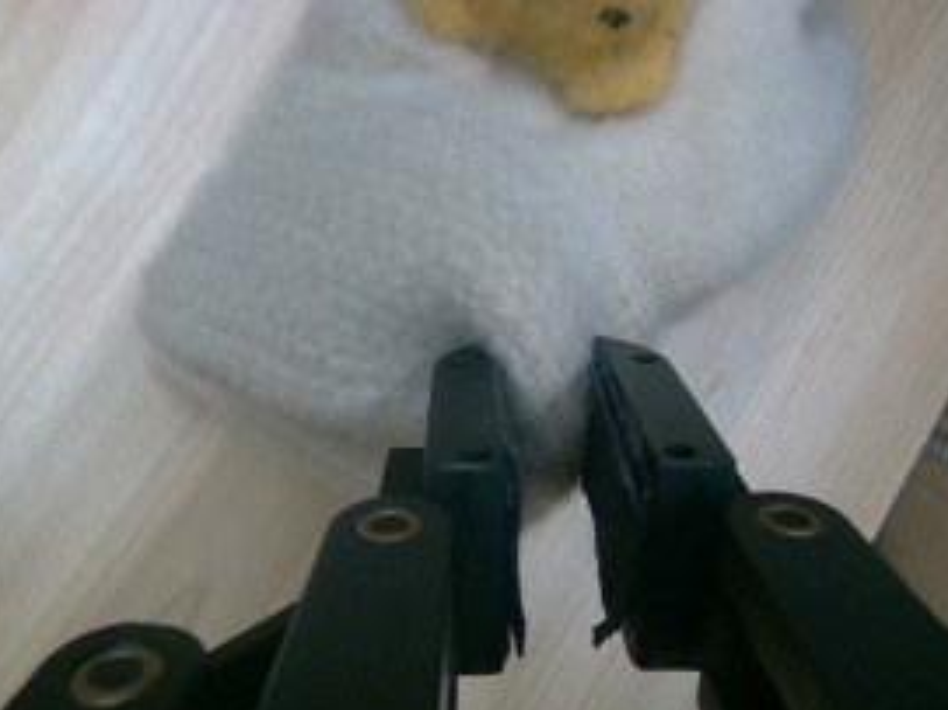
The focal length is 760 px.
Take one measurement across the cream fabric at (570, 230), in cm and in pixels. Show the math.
Physical size ~ 13.4 cm
Endpoints: (176, 230), (795, 230)
Size in pixels = 795 - 176 = 619 px
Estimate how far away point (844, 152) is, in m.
0.180
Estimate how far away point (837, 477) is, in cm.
17.9
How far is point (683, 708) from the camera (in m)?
0.171
